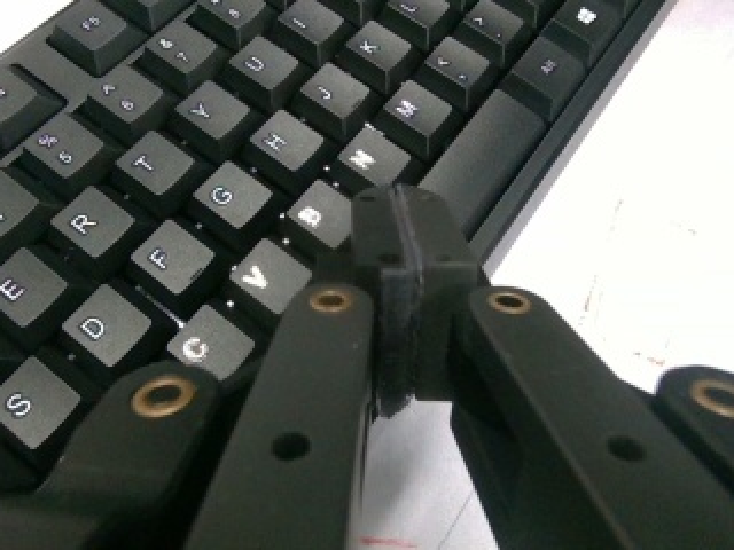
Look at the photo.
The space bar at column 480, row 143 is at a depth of 124 millimetres.
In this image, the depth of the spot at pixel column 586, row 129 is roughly 152 millimetres.
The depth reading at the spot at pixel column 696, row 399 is 62 millimetres.
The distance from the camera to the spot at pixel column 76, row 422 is 94 millimetres.
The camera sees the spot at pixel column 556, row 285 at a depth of 132 millimetres.
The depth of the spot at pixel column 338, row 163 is 118 millimetres.
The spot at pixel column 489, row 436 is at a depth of 72 millimetres.
